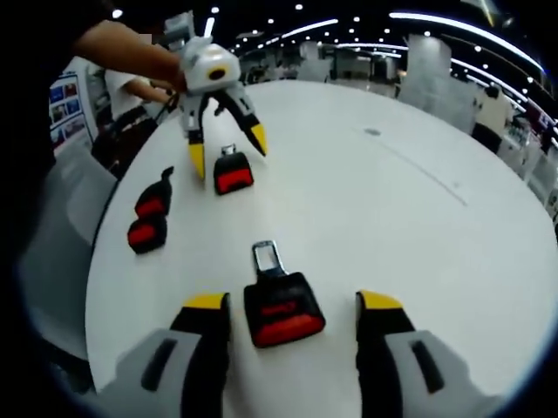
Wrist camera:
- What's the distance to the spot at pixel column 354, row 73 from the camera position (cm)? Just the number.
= 411.7
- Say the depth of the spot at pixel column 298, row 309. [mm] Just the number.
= 100
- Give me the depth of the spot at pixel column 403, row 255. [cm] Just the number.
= 14.8
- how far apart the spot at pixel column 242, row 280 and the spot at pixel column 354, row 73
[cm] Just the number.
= 623.9
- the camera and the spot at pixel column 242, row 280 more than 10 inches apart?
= Nope
